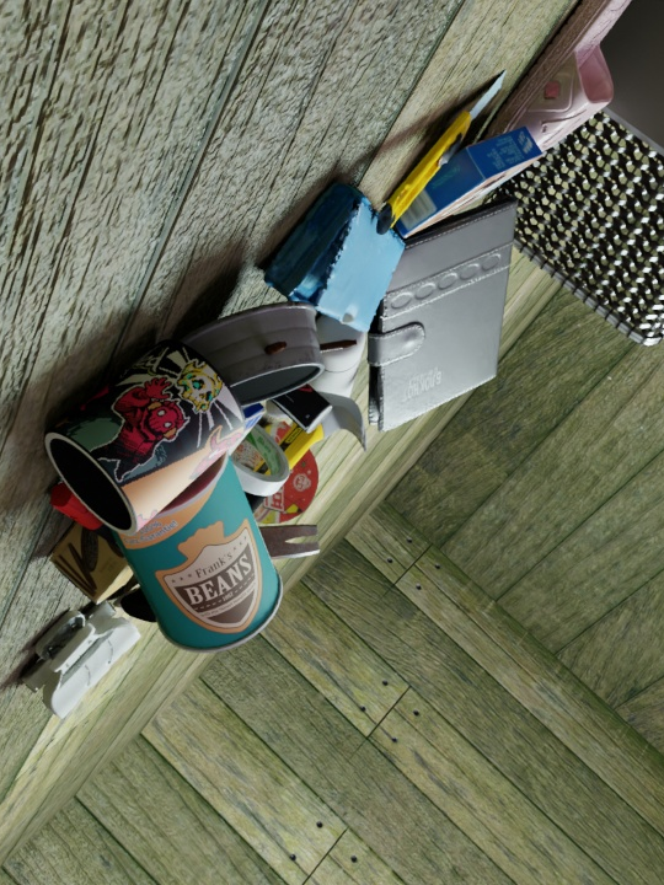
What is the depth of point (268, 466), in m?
1.172
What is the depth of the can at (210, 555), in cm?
80.5
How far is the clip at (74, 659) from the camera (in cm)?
118.0
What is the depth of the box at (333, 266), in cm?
88.2
